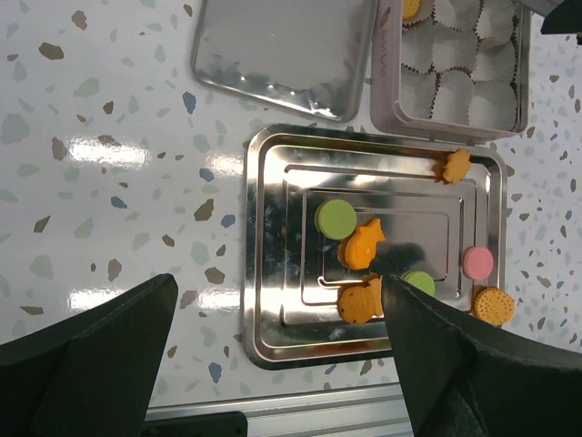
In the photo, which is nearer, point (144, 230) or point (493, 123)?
point (144, 230)

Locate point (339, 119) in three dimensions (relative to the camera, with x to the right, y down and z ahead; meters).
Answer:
(0.048, -0.115, 0.400)

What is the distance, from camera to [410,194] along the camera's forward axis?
0.43 metres

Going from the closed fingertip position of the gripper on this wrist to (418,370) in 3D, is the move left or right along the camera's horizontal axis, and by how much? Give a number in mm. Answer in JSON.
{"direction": "right", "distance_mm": 44}

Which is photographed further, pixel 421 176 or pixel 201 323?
pixel 421 176

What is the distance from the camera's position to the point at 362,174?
1.349 ft

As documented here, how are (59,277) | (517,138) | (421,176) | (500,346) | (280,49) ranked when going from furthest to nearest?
(517,138), (421,176), (280,49), (59,277), (500,346)

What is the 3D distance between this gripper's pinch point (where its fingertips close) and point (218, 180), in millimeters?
233

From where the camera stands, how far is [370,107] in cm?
41.5

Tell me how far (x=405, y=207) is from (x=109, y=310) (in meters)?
0.38

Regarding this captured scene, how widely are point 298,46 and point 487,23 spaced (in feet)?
0.80

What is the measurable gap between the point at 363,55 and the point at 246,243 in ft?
0.84

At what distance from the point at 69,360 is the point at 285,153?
1.061 feet

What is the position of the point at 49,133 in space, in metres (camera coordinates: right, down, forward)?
(-0.221, -0.079, 0.313)

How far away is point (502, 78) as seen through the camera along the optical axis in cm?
43.8

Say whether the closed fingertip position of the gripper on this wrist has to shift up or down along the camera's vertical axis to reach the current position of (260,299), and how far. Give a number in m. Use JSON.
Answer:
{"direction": "down", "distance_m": 0.058}

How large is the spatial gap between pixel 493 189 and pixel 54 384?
20.16 inches

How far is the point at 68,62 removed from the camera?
0.32m

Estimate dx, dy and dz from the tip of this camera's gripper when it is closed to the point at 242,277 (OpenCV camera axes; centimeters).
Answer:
(-4.9, 3.4, 22.1)

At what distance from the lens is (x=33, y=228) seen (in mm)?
310

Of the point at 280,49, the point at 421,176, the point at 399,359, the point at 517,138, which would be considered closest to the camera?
the point at 399,359

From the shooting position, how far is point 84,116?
32.2 cm

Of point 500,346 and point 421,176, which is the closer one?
point 500,346

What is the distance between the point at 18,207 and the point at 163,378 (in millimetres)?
205

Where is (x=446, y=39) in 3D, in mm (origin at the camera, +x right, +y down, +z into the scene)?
(175, -213, 412)

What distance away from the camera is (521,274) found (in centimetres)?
49.4

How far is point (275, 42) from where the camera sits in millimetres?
377
